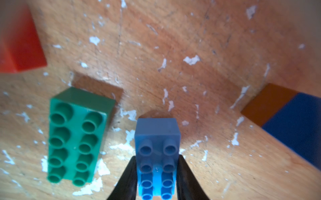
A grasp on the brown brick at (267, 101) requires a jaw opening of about 0.019 m.
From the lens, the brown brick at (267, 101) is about 0.085 m away.
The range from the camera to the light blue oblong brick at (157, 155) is 0.080 m.
